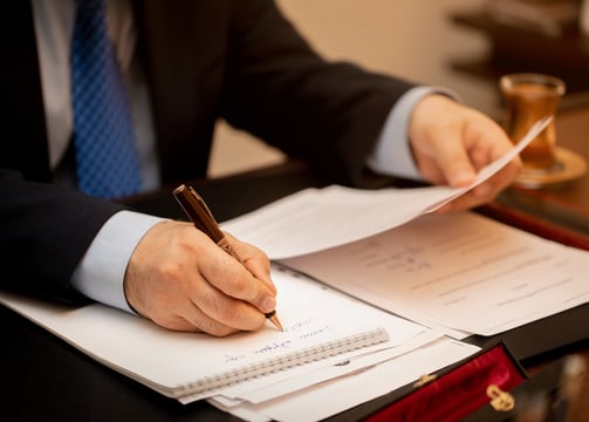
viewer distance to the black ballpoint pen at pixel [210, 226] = 968 mm
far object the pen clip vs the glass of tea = The glass of tea
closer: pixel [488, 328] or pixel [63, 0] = Pixel [488, 328]
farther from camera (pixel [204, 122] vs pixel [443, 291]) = Pixel [204, 122]
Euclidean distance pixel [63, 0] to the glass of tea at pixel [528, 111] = 449 mm
